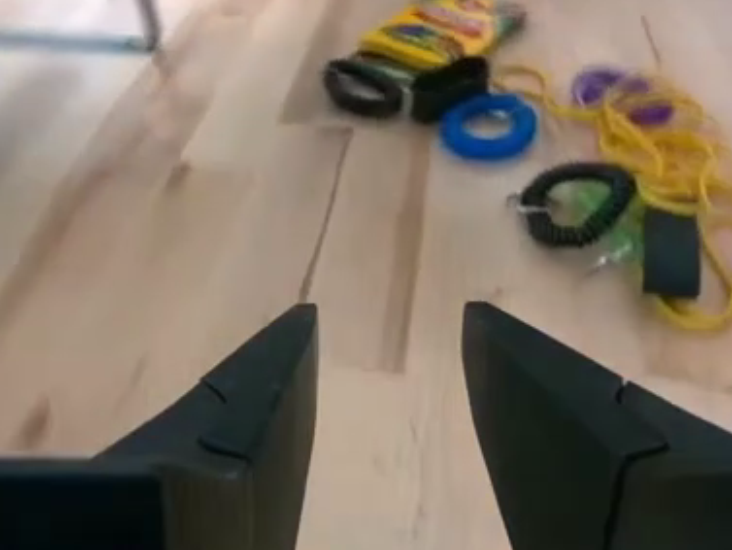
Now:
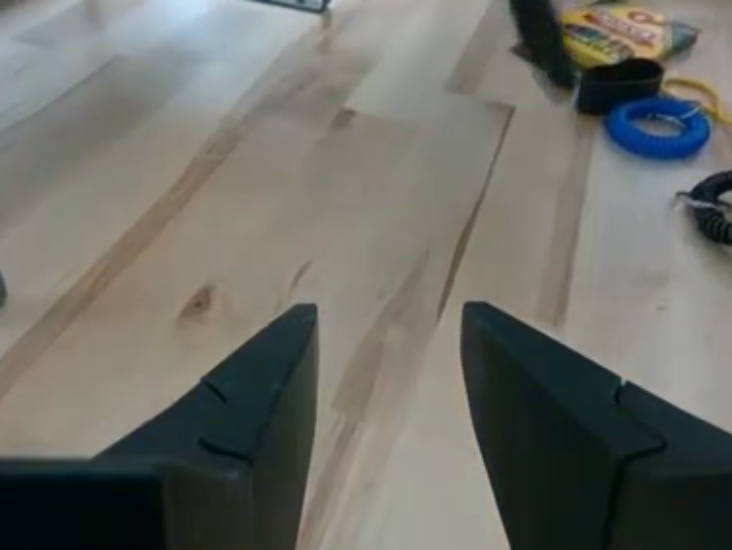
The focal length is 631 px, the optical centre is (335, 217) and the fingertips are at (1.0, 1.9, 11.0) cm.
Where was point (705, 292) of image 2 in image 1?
[539, 300]
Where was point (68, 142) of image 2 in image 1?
out of view
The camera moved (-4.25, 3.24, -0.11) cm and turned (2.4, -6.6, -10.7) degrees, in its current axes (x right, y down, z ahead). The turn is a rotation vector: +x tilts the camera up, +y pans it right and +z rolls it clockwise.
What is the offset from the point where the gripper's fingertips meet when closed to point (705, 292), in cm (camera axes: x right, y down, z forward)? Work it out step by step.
Match in image 1: (539, 300)
Lens distortion: small
Corrected for the turn = (539, 300) rotated by (-2.4, 6.6, 10.7) degrees = (601, 377)
Disparity in x = 601 − 705 = -104 px
Pixels from centre = 601 − 335 = 266 px
Depth = (focal length × move right − pixels from centre × move ahead) / disparity = (631 × (-4.25) − 266 × (-0.11)) / (-104) = (-2681.75 − (-29.26)) / (-104) = -2652.49 / (-104) = 25.5 cm
Right of the camera ≈ 15.1 cm
Down from the camera ≈ 3.1 cm
From the fingertips = (right, down, depth) − fingertips = (15.1, 3.1, 25.5) − (1.0, 1.9, 11.0) = (14.1, 1.2, 14.5) cm
Would the fingertips close on that exact spot? no
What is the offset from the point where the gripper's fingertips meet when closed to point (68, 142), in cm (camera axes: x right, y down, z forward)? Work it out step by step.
Match in image 1: out of view, so can't triangulate
Depth ≈ 30.7 cm
Right of the camera = (x − centre x) × depth / focal length = (68 − 335) × 30.7 / 631 = -13.0 cm
Down from the camera = (y − centre y) × depth / focal length = (142 − 217) × 30.7 / 631 = -3.6 cm
From the fingertips = (right, down, depth) − fingertips = (-13.0, -3.6, 30.7) − (1.0, 1.9, 11.0) = (-14.0, -5.5, 19.7) cm
Would the fingertips close on that exact spot? no
